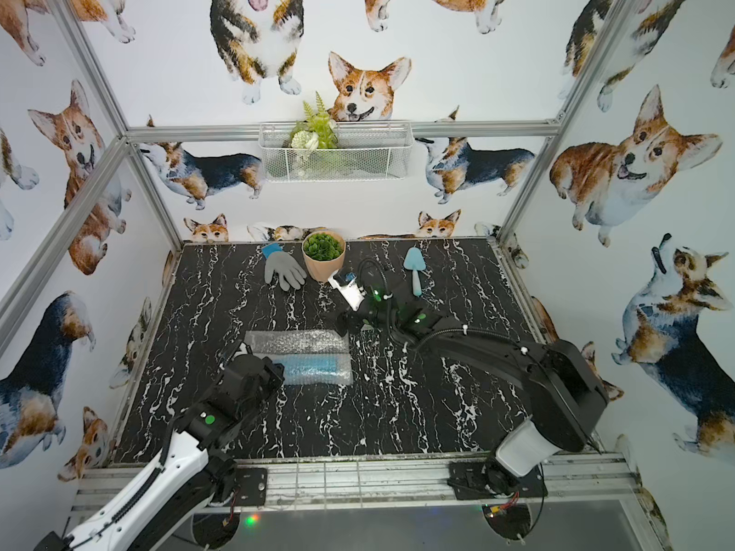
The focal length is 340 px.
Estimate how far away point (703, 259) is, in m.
0.624
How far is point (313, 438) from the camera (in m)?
0.823
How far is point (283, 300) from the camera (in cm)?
108.3
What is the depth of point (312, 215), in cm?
121.0
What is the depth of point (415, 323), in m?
0.645
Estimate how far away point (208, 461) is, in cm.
56.0
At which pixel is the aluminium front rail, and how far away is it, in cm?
(603, 479), 77.2 cm
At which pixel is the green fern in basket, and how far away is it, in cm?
(316, 130), 83.7 cm
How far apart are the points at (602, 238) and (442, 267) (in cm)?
43.2
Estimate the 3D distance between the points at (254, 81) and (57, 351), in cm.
76.1
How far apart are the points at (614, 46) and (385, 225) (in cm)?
73.6
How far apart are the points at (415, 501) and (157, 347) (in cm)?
76.2
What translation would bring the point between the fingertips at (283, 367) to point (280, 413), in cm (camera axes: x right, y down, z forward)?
-1.1, 12.8, 3.9
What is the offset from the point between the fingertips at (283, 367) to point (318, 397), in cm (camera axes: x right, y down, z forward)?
8.2, 9.7, 6.6
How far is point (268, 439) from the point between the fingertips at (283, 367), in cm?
17.5
